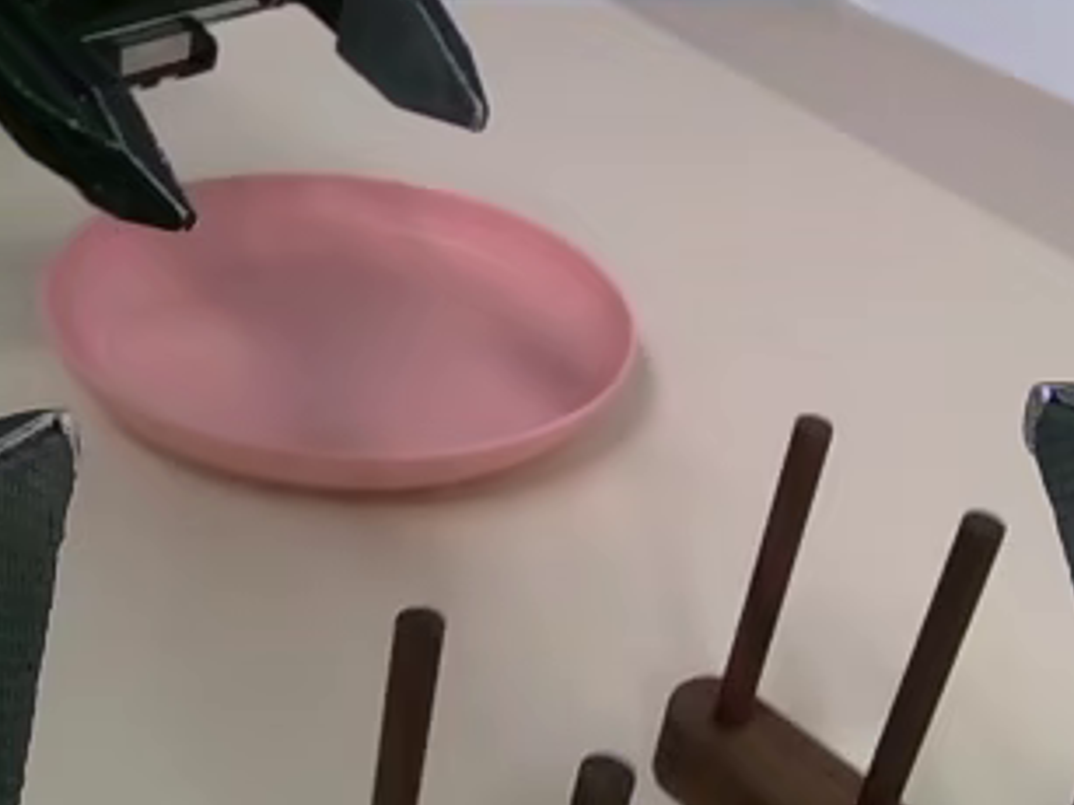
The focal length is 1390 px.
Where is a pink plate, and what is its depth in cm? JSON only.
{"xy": [355, 341], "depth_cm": 44.8}
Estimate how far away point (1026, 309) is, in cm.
53.8
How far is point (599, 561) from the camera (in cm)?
36.4
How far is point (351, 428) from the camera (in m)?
0.402
